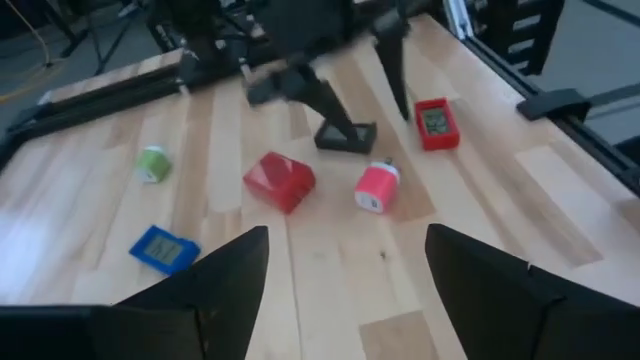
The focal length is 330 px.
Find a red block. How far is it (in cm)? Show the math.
Location: (279, 183)
Edge pixels: (262, 199), (297, 161)
Apparent size = sqrt((297 - 262)^2 + (199 - 161)^2) = 52 px
Actual size ≈ 5.2 cm
Depth = focal length * actual size / apparent size = 330 * 5.2 / 52 = 33.0 cm
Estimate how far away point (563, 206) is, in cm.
26.0
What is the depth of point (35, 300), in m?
0.326
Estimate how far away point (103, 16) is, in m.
4.085
